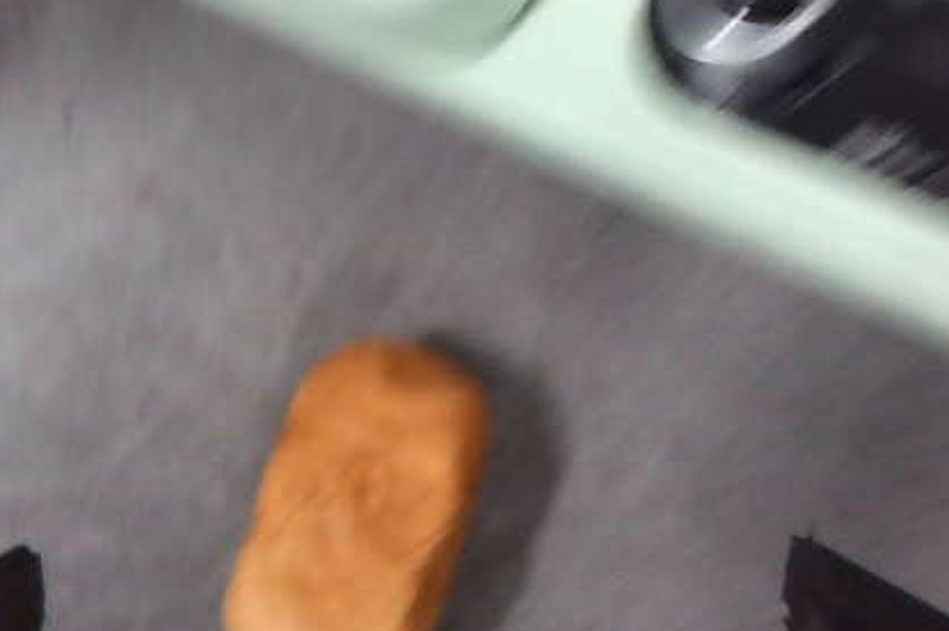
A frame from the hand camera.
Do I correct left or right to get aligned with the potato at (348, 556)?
left
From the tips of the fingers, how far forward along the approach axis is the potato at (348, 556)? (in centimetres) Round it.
10 centimetres
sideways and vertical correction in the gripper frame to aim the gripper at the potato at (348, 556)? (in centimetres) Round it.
left by 1 centimetre, down by 6 centimetres
